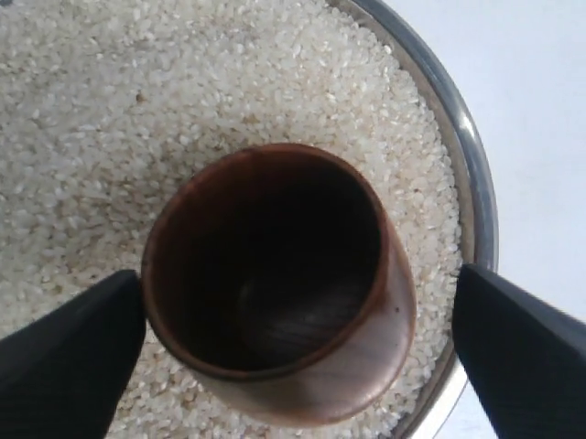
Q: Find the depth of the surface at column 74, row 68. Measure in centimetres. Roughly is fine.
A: 18 centimetres from the camera.
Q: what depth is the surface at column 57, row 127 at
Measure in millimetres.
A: 170 millimetres, roughly.
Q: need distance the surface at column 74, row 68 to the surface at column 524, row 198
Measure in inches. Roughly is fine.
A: It comes to 8 inches.
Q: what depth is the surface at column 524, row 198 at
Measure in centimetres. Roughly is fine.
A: Looks like 21 centimetres.
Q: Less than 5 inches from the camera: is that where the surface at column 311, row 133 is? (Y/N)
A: N
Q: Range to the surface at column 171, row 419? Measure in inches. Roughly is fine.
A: The camera is 6 inches from the surface at column 171, row 419.
